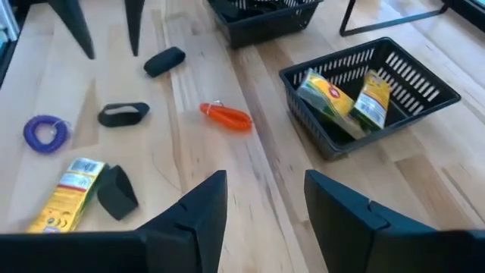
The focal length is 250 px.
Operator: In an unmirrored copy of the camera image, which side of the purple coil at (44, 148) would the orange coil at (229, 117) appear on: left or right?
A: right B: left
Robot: A
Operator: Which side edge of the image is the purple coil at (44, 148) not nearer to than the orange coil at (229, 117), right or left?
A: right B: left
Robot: A
